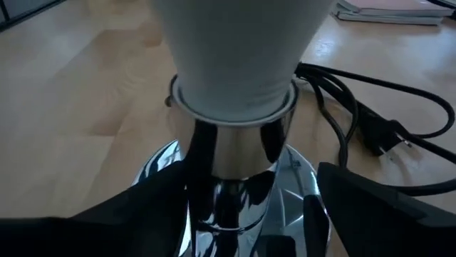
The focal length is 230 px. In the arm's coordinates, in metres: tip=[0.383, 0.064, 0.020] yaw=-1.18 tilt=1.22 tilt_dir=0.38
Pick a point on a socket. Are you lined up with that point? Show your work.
Socket: at (231, 178)
Going straight down, the gripper lands at: (244, 207)
Gap right in the picture ≈ -0.010 m
Gap up in the picture ≈ -0.016 m, ignoring height (the point only appears above the landing spot because of the viewpoint)
Picture right, in the arm's axes = (cos(yaw), sin(yaw)) = (cos(-1.18), sin(-1.18)) = (0.381, -0.925)
Picture up, in the arm's axes = (-sin(yaw), cos(yaw)) = (0.925, 0.381)
Move = gap right × picture right + gap up × picture up = -0.010 × (0.381, -0.925) + (-0.016) × (0.925, 0.381) = (-0.019, 0.003) m
Target = tip + move = (0.383, 0.064) + (-0.019, 0.003) = (0.364, 0.067) m
Length of the move = √((-0.019)² + 0.003²) = 0.019 m
Lined up (within 0.02 m)? 0.019 < 0.02, so yes
